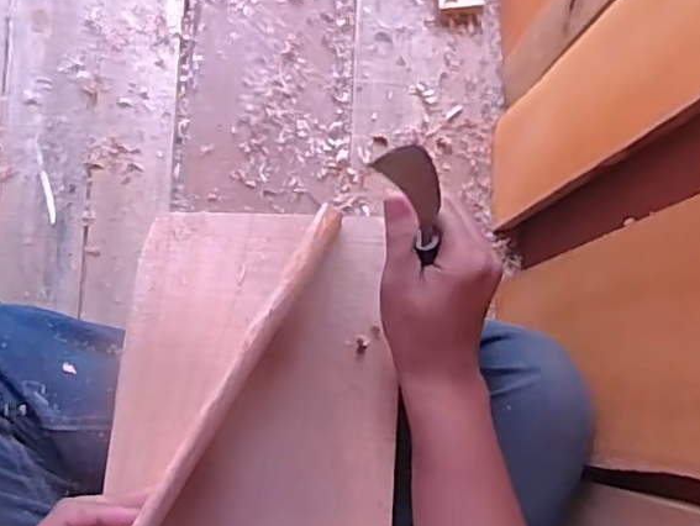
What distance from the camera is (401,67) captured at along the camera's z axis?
2.495 feet

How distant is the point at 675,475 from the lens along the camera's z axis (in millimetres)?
417

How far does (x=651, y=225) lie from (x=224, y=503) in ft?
1.108

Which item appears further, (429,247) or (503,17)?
(503,17)

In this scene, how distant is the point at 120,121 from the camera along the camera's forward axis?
71.3 centimetres

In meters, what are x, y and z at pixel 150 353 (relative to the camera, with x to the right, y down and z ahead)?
(-0.149, 0.068, 0.496)

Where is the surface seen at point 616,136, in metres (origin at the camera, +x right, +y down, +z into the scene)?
(0.183, -0.085, 0.516)

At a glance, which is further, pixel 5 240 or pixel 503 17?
pixel 503 17

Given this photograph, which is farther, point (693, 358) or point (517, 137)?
point (517, 137)

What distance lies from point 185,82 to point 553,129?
0.364m

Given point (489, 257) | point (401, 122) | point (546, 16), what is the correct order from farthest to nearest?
point (401, 122) → point (546, 16) → point (489, 257)

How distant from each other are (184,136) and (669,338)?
490 mm

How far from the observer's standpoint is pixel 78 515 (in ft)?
1.197

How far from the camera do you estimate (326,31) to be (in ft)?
2.487

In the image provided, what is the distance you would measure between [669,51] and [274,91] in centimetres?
38.6

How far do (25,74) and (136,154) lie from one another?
0.469 ft

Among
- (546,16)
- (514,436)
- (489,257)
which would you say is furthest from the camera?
(546,16)

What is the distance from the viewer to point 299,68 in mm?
742

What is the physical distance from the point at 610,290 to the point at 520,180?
0.189 meters

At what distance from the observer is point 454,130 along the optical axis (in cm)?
75.5

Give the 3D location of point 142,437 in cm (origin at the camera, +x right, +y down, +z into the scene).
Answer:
(-15.0, 12.7, 47.7)

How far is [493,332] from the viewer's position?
1.653ft

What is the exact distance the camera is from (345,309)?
1.629 feet
